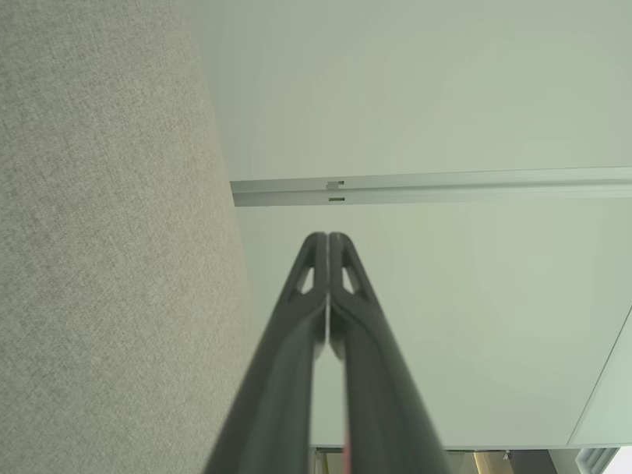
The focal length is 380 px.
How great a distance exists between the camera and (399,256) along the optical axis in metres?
0.894

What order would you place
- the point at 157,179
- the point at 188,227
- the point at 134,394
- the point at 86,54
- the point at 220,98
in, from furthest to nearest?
the point at 220,98
the point at 188,227
the point at 157,179
the point at 134,394
the point at 86,54

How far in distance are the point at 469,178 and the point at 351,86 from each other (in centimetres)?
30.3

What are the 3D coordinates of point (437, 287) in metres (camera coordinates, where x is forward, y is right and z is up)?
(0.931, 0.299, -0.123)

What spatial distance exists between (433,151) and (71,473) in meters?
0.719

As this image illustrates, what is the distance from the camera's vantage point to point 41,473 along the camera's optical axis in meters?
0.179

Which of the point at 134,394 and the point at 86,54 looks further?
the point at 134,394

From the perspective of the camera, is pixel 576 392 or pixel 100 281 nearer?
pixel 100 281

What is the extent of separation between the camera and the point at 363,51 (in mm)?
653

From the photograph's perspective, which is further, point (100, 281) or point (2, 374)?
point (100, 281)

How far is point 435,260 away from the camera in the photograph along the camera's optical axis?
2.917 ft

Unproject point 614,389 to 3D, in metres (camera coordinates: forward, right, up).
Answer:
(1.023, 0.822, -0.421)

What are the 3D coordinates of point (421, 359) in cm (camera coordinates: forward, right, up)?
(107.2, 29.9, -34.5)

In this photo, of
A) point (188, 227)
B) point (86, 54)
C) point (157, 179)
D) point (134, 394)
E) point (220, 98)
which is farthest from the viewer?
point (220, 98)

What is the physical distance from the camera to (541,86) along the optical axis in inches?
25.88

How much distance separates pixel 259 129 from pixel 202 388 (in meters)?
0.531

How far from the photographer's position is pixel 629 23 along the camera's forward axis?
1.935 ft

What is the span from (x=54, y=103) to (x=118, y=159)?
0.173ft

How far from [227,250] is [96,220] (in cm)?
21.3

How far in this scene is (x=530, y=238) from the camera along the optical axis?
825 mm

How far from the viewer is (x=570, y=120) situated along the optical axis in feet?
2.249

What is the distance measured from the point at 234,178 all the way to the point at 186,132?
493 millimetres

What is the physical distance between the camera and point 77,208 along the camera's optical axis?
198mm
